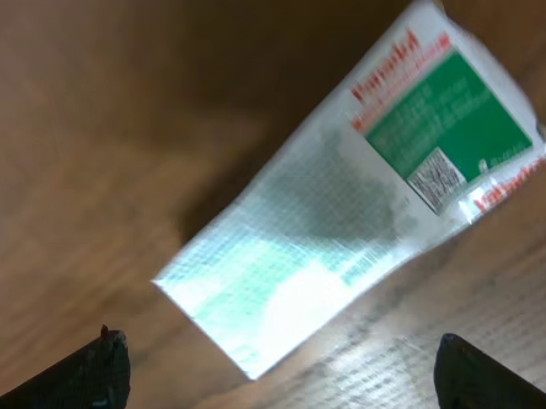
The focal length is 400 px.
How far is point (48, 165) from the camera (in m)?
0.165
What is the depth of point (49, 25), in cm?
15.3
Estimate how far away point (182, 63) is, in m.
0.147
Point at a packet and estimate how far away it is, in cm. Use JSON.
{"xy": [421, 143], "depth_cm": 11.2}
